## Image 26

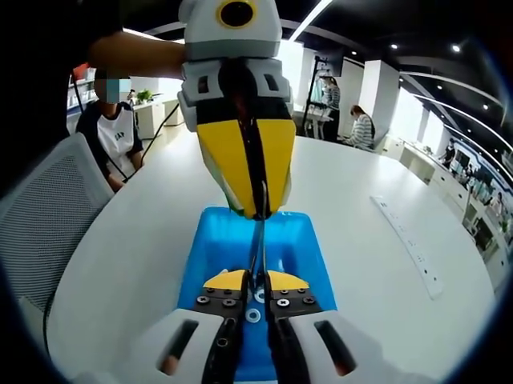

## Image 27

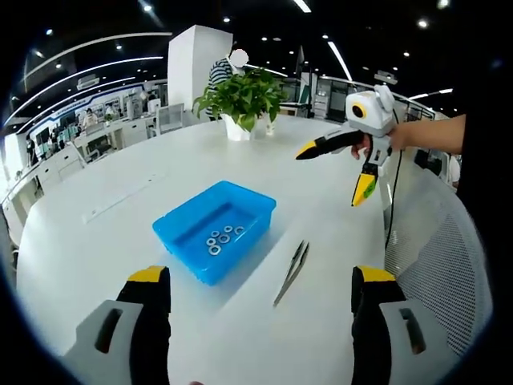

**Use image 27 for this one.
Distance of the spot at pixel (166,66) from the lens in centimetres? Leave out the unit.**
340.6

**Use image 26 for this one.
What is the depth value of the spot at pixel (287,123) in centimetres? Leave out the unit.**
8.2

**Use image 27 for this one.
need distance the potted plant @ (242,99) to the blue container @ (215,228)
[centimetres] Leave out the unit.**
52.1

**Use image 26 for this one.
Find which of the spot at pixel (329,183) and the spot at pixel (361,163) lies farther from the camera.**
spot at pixel (361,163)

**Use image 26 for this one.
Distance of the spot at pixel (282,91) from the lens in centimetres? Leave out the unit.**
9.5

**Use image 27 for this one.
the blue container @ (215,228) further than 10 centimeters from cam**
yep

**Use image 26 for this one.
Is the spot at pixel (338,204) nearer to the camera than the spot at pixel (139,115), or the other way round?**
spot at pixel (338,204)

